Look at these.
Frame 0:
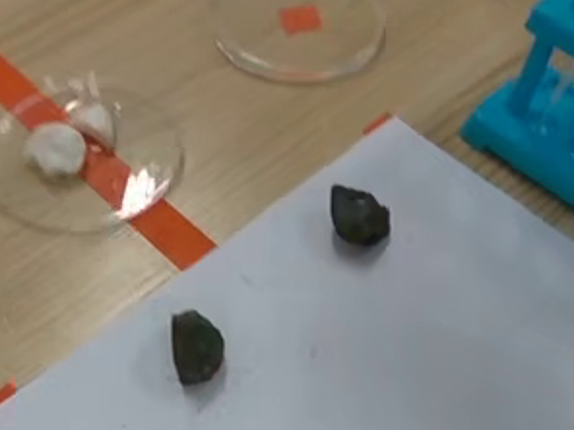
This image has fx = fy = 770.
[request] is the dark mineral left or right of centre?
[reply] left
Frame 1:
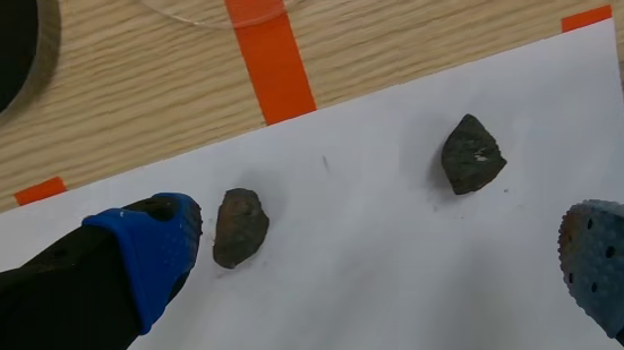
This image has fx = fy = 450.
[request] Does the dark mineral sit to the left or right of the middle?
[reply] right
